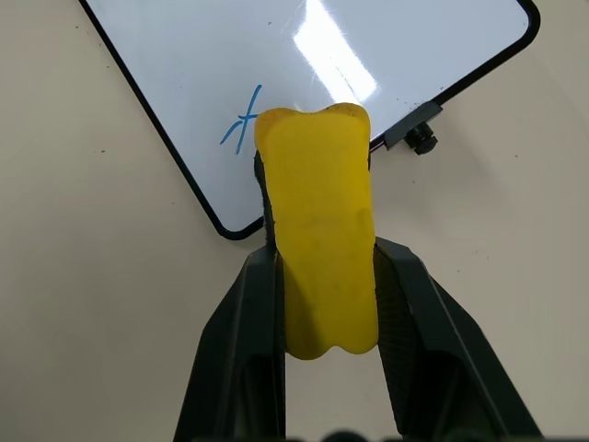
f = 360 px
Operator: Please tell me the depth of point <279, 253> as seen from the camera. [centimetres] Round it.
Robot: 9 cm
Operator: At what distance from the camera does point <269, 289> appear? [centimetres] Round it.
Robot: 7 cm
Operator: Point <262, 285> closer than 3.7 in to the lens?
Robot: Yes
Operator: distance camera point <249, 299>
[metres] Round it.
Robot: 0.07 m
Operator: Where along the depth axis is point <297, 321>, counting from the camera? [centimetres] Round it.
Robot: 8 cm
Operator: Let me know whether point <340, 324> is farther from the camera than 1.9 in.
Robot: Yes
